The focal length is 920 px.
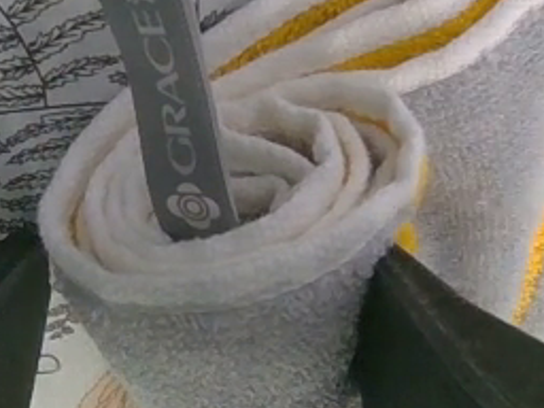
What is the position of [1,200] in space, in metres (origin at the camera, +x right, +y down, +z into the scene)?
(-0.042, -0.001, 0.139)

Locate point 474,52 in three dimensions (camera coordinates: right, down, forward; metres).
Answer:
(0.032, -0.025, 0.148)

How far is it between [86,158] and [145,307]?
27 mm

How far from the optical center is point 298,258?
12.1 cm

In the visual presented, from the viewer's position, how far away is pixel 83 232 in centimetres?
12.7

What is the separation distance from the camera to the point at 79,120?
0.139m

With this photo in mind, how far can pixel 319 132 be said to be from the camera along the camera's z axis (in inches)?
5.30

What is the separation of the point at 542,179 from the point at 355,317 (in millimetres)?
66

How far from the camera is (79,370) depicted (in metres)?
0.175

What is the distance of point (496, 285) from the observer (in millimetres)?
192

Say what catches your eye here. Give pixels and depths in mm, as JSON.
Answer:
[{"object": "beige towel", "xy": [241, 377], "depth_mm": 132}, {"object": "grey label", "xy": [145, 15], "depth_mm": 118}]

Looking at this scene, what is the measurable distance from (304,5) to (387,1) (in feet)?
0.045

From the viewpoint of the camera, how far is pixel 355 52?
0.144 metres

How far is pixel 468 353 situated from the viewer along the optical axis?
95mm

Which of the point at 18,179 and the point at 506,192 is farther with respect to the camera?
the point at 506,192

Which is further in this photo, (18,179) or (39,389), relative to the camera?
(39,389)

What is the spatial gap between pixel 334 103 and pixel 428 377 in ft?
0.175
